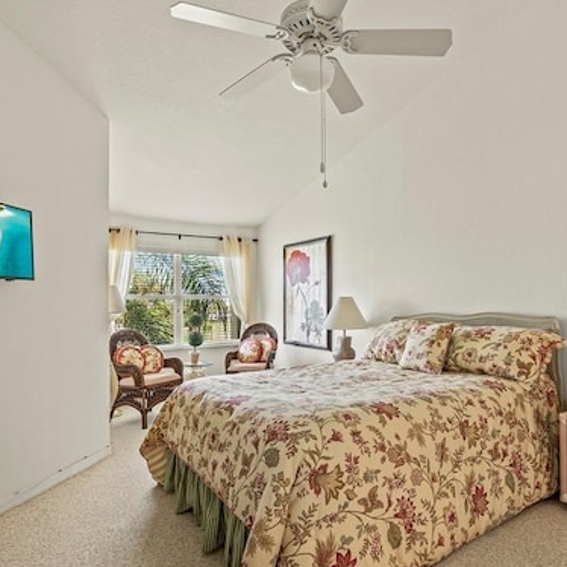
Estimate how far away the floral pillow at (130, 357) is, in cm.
453.5
